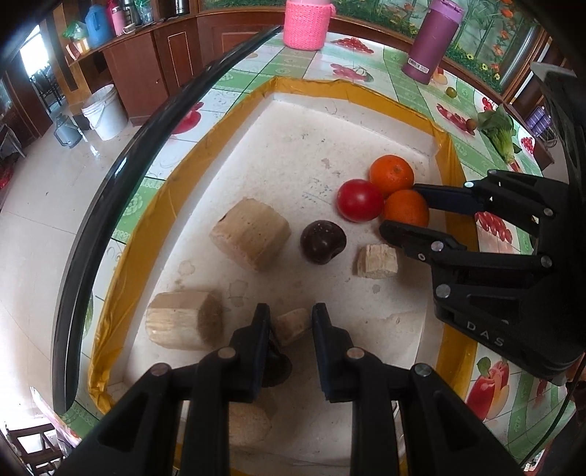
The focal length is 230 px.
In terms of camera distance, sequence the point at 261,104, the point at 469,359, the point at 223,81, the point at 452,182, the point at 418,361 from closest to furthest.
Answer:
the point at 469,359, the point at 418,361, the point at 452,182, the point at 261,104, the point at 223,81

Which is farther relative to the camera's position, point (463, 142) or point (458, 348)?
point (463, 142)

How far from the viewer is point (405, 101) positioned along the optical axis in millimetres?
238

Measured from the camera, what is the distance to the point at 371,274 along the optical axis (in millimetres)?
131

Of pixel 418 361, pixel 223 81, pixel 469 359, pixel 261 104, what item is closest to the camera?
pixel 469 359

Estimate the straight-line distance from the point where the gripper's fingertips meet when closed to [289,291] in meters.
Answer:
0.012

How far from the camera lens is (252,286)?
0.133m

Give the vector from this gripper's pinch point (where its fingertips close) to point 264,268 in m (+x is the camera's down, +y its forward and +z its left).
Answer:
(-0.025, 0.008, 0.015)

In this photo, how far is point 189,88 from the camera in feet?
0.634

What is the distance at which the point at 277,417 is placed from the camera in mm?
105

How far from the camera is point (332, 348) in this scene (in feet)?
0.264

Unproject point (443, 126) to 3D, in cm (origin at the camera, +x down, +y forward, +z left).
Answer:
(-18.3, 23.2, -22.4)

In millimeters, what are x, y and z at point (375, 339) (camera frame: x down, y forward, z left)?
(55, 127, -54)

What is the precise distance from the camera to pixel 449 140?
15.2cm

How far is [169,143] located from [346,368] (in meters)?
0.217

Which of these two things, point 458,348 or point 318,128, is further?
point 318,128

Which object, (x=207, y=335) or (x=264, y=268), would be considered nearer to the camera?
(x=207, y=335)

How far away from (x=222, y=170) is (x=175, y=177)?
0.168 feet

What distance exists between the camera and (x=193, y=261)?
0.439ft

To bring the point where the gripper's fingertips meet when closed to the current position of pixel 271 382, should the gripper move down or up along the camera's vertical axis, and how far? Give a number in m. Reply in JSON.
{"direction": "down", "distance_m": 0.031}

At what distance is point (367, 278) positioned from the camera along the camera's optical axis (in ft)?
0.464

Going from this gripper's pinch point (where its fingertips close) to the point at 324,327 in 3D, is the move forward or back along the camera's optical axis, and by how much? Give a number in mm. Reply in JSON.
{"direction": "back", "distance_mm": 37}

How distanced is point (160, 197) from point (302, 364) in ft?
0.408

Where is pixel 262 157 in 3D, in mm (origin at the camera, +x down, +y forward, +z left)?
(-75, 167, 21)

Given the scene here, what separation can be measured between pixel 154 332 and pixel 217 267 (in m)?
0.057

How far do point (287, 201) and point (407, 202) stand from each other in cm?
8.4

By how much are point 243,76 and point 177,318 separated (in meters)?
0.285
